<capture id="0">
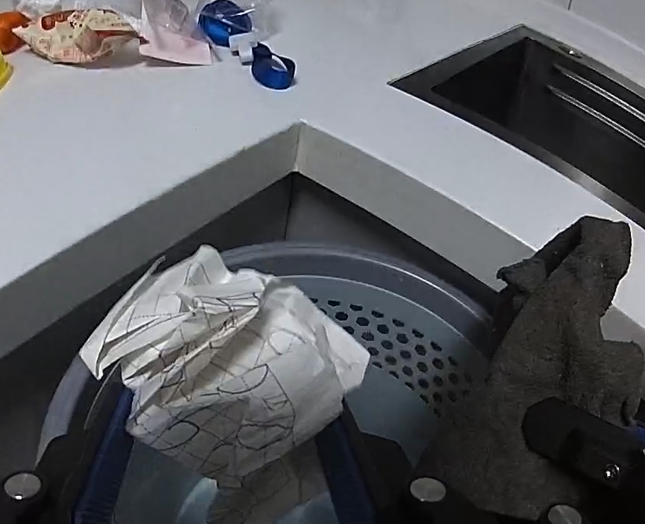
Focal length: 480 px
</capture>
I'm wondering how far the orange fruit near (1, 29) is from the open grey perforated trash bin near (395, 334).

0.390 metres

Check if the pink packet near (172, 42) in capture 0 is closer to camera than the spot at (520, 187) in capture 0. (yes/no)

no

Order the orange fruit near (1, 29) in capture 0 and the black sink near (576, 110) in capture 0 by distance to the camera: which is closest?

the orange fruit

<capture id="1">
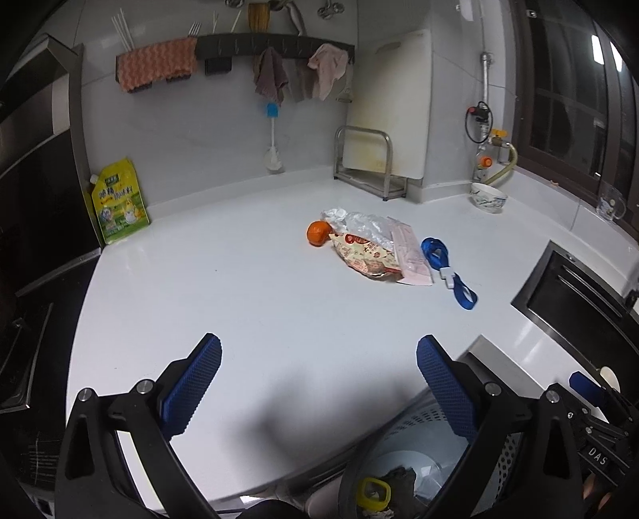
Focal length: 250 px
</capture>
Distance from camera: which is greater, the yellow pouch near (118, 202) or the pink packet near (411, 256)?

the yellow pouch

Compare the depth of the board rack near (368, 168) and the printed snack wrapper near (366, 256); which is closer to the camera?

the printed snack wrapper

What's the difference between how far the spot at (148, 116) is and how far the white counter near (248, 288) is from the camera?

0.062 metres

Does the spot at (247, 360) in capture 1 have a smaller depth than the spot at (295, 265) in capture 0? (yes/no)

yes

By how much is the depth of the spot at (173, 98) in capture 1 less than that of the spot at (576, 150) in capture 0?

0.226 metres

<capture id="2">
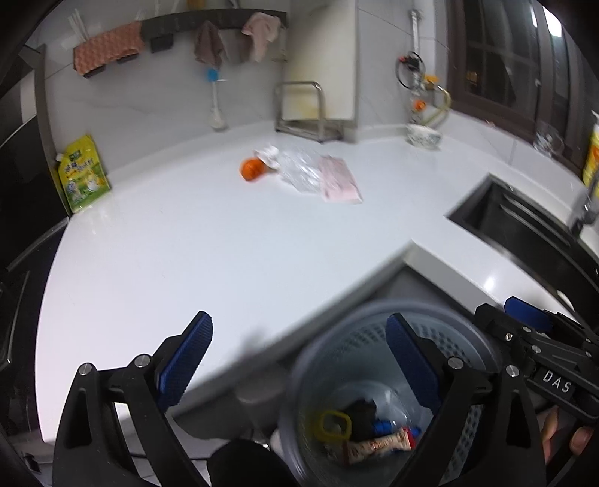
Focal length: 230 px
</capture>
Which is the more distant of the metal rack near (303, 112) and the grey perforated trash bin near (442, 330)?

the metal rack

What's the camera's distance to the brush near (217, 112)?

0.529 metres

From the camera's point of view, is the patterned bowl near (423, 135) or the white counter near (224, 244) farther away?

the patterned bowl

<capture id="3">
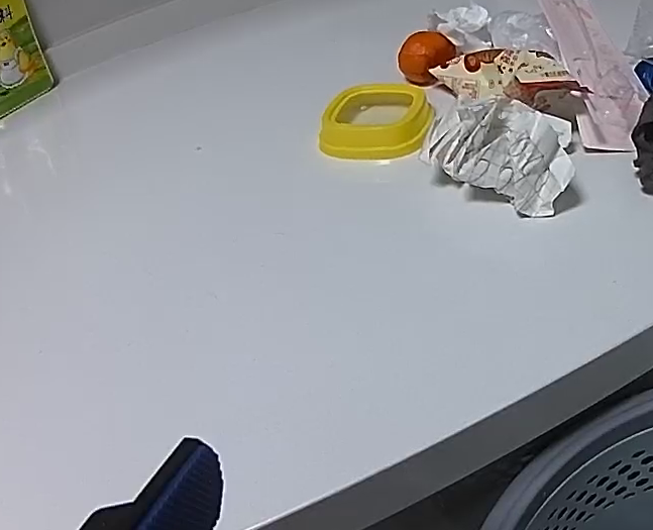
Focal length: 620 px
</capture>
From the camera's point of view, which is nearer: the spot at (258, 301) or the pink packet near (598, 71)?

the spot at (258, 301)

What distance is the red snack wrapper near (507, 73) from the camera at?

0.364 metres

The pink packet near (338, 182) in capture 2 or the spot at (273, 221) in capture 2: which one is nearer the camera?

the spot at (273, 221) in capture 2

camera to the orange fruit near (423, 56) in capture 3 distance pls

0.410 metres

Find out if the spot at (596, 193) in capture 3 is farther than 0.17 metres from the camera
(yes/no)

yes

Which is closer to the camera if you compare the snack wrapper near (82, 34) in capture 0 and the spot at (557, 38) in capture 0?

the snack wrapper near (82, 34) in capture 0

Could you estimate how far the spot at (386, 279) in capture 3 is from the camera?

0.286 metres

